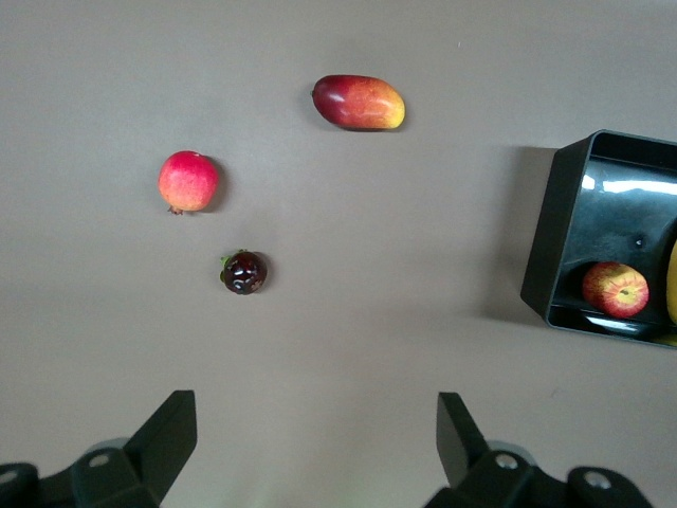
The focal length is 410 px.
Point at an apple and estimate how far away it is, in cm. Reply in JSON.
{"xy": [615, 288], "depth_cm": 53.3}
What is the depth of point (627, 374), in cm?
61.8
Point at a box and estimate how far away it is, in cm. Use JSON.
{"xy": [609, 201], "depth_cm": 58.1}
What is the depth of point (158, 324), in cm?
61.8
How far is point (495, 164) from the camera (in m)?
0.575
